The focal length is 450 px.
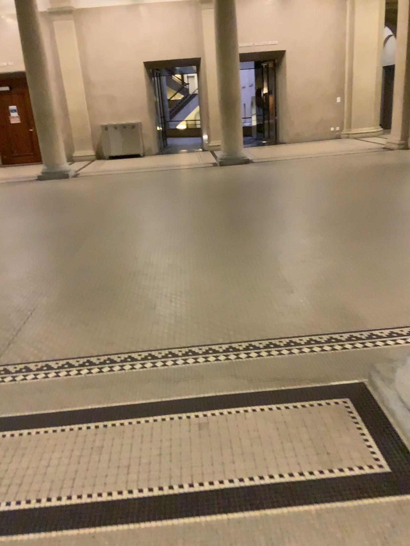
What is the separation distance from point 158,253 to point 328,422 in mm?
2848

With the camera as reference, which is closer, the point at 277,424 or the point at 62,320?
the point at 277,424

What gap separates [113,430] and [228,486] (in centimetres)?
63

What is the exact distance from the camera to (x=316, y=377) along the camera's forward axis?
238 centimetres

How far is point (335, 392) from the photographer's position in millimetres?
2248

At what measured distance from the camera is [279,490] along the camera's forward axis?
1.72 meters

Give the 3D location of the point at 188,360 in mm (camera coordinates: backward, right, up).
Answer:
(-2654, -94, -546)

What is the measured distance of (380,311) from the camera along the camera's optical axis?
3.01m

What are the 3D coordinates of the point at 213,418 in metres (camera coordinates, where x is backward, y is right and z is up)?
(-2.14, 0.04, -0.71)

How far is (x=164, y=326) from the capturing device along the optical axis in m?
3.08

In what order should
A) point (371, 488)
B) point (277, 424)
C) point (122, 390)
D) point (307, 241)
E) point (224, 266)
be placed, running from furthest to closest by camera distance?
point (307, 241) > point (224, 266) > point (122, 390) > point (277, 424) > point (371, 488)

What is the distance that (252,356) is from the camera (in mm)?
2641

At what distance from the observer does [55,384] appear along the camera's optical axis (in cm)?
254

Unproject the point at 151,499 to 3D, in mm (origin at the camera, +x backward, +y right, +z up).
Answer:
(-1729, -199, -883)

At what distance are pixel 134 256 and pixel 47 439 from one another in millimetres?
2636

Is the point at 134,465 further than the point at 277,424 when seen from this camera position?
No

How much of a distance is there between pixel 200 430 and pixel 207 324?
106 centimetres

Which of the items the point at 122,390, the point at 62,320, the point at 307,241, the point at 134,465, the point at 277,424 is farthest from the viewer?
the point at 307,241

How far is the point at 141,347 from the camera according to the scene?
9.32ft

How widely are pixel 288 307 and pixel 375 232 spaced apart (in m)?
1.93

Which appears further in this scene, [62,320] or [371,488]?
[62,320]

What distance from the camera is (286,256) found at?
4227 mm

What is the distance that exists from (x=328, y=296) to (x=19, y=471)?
2.29m
